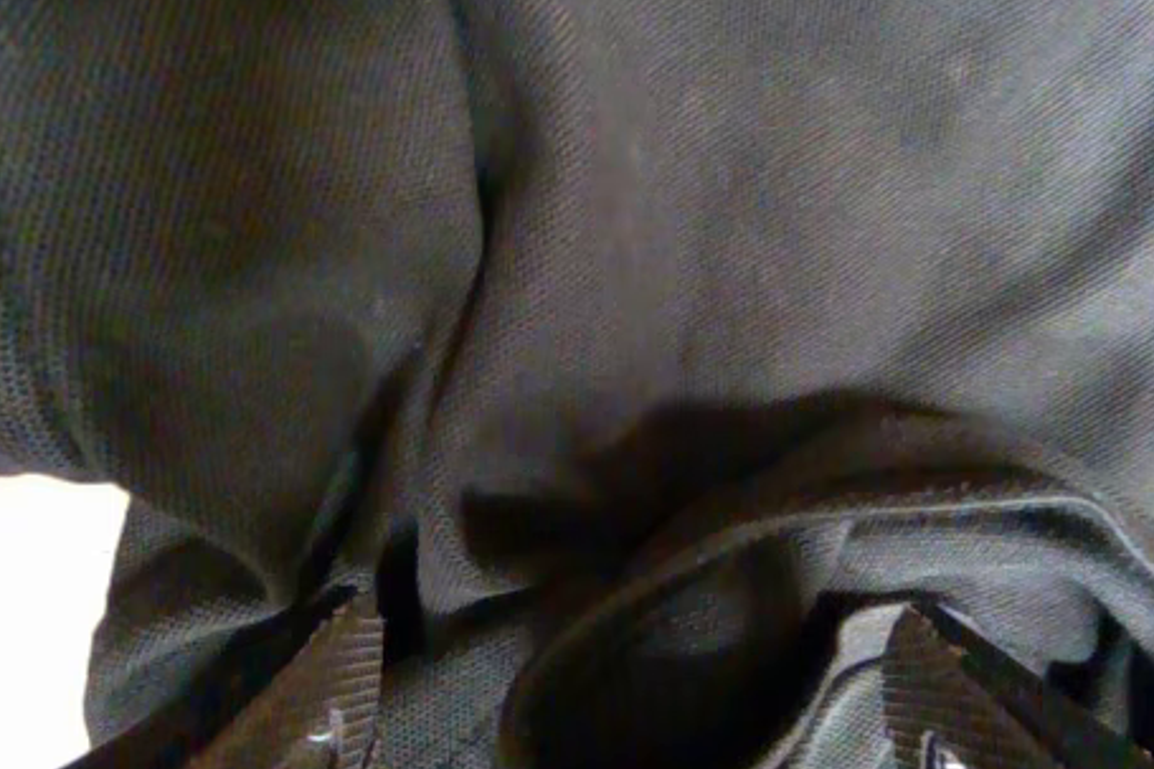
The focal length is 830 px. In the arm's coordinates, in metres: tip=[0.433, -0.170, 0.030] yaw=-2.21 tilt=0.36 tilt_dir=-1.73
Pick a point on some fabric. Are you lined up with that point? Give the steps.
Fabric: at (465, 196)
Going straight down, the gripper lands at: (579, 534)
Error right in the picture ≈ -0.013 m
Error up in the picture ≈ 0.048 m
Picture right, in the arm's axes = (cos(yaw), sin(yaw)) = (cos(-2.21), sin(-2.21)) = (-0.597, -0.803)
Picture up, in the arm's axes = (-sin(yaw), cos(yaw)) = (0.803, -0.597)
Move = error right × picture right + error up × picture up = -0.013 × (-0.597, -0.803) + 0.048 × (0.803, -0.597) = (0.046, -0.018) m
Target = tip + move = (0.433, -0.170) + (0.046, -0.018) = (0.479, -0.188) m
Length of the move = √(0.046² + (-0.018)²) = 0.049 m
Lined up (within 0.02 m)? 0.049 ≥ 0.02, so no
